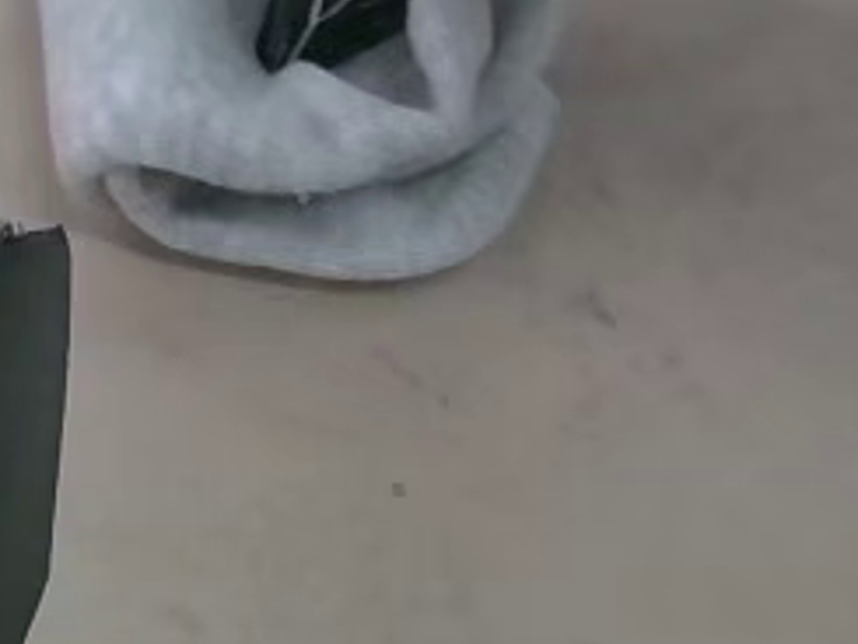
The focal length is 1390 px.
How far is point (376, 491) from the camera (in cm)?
21.7
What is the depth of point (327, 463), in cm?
22.0
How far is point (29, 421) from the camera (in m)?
0.088
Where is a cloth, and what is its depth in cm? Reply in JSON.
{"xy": [379, 169], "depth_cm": 24.5}
